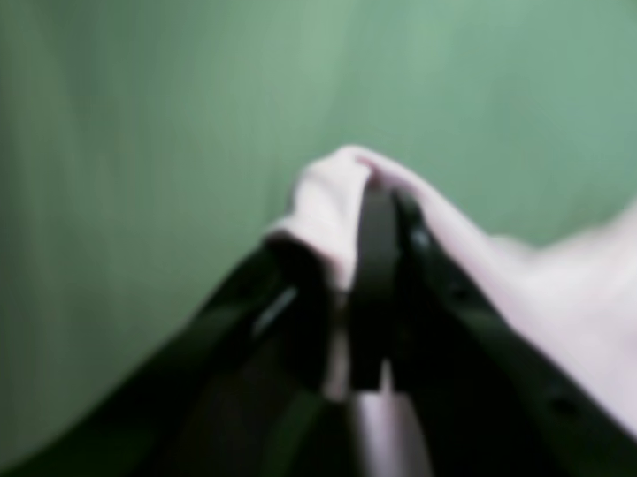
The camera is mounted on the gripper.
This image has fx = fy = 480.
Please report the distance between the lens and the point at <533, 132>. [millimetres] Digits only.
295

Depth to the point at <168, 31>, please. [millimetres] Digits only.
212

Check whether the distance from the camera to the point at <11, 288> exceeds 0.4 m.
No.

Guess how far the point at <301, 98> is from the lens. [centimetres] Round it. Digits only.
23

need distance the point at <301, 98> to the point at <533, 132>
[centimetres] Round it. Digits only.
16

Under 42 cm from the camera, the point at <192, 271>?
Yes.

